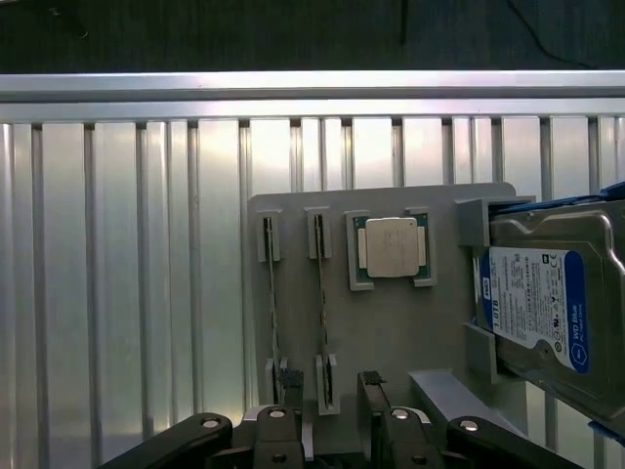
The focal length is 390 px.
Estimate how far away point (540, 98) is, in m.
0.311
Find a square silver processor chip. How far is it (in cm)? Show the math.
Pixel: (392, 236)
Endpoints: (391, 218), (393, 276)
Size in pixels = sqrt((393 - 391)**2 + (276 - 218)**2) = 58 px
True size ~ 4.3 cm
Distance = focal length * true size / size in pixels = 390 * 4.3 / 58 = 28.9 cm
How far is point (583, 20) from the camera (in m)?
1.220
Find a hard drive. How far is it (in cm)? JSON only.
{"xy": [550, 297], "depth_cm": 20.2}
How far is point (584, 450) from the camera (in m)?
0.307
